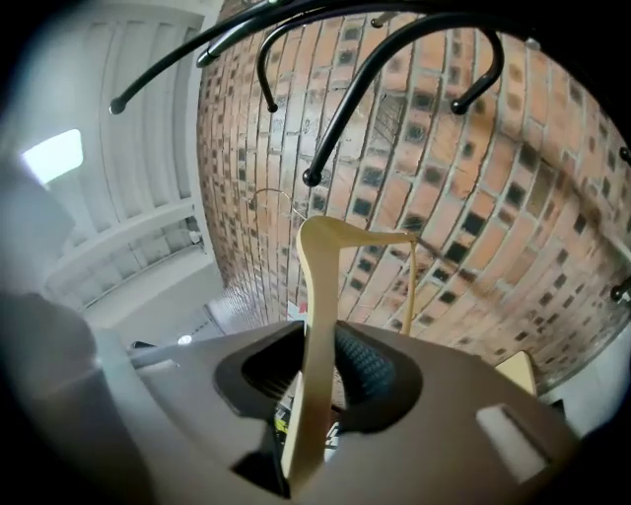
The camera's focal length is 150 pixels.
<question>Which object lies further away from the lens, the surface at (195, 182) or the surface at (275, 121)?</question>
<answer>The surface at (195, 182)</answer>
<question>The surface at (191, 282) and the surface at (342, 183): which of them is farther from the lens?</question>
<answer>The surface at (191, 282)</answer>
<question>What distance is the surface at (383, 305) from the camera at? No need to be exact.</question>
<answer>0.44 metres</answer>
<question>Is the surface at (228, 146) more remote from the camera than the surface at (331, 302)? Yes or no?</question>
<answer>Yes</answer>
